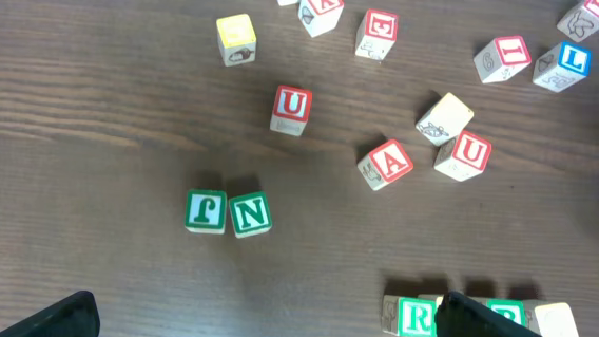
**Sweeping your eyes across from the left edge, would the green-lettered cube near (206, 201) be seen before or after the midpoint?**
Before.

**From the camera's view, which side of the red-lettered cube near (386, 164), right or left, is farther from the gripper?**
Right.

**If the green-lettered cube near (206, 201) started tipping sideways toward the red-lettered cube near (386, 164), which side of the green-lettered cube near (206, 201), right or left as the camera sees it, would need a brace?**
Right.

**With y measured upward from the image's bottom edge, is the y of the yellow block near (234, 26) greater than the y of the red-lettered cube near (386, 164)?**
Yes.

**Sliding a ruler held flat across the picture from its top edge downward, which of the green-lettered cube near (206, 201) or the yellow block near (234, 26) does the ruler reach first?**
The yellow block.

